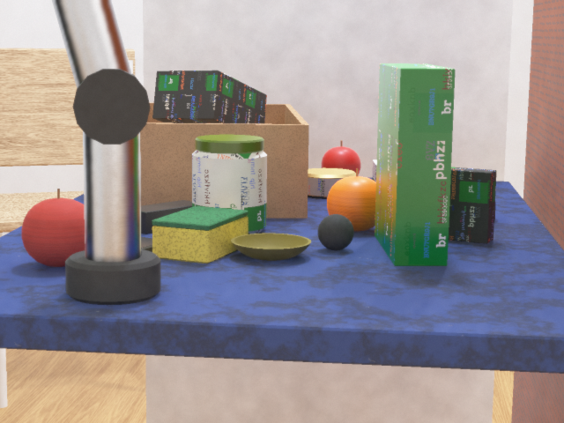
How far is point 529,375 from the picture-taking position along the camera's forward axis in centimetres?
160.2

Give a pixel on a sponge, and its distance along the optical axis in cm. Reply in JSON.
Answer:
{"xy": [198, 233], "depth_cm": 108.0}

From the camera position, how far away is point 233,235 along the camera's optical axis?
3.716ft

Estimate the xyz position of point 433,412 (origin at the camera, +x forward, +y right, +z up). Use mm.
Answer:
(1985, 284, -379)

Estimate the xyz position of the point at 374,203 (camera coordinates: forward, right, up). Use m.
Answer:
(1.241, 0.108, 0.010)

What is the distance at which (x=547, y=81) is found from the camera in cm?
150.7

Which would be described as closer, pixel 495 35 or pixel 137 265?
pixel 137 265

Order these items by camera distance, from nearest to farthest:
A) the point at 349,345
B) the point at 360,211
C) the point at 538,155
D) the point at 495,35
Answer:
the point at 349,345 → the point at 360,211 → the point at 538,155 → the point at 495,35

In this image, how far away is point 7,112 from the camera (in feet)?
9.23

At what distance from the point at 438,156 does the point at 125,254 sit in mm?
340

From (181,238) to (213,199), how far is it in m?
0.14

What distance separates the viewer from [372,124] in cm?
190.7

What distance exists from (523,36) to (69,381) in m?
2.68

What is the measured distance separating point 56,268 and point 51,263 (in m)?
0.01

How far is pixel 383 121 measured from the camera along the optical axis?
1170mm

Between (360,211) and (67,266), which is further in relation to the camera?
(360,211)

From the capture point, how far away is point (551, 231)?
1.43 metres

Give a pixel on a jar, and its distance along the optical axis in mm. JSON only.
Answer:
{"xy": [231, 175], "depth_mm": 1211}

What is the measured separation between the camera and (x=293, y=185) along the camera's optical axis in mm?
1348
